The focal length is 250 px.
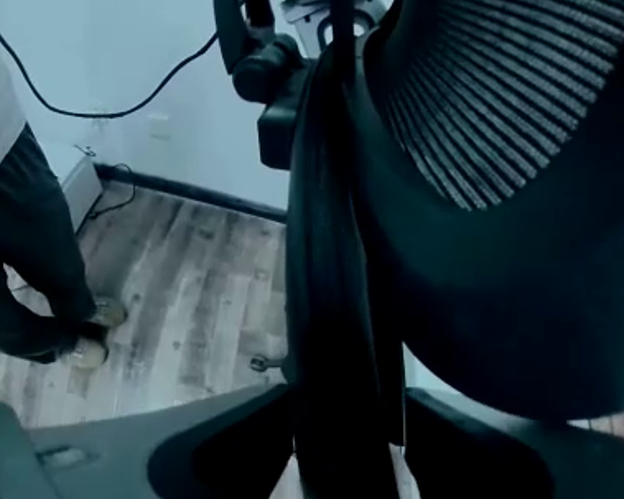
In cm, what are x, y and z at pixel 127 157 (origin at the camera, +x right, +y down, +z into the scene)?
(-88.3, -43.6, 104.4)

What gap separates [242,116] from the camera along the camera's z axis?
89.1 cm

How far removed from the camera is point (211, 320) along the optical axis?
3.306 ft

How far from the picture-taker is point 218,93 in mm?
817

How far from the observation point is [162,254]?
1.08m

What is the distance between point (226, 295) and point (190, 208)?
50.5 cm

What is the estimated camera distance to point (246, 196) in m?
1.24

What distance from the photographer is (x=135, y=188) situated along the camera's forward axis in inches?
46.30

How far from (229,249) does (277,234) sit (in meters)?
0.26

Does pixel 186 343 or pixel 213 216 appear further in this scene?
pixel 213 216

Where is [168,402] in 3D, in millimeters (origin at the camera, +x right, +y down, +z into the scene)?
(-551, 556, 793)

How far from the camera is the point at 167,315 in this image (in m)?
0.96

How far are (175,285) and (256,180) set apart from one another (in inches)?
23.16

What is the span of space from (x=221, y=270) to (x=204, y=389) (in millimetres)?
510

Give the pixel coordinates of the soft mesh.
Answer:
(512, 23)

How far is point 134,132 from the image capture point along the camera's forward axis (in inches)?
37.03

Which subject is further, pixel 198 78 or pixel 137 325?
pixel 137 325

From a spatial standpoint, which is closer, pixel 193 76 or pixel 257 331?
pixel 193 76
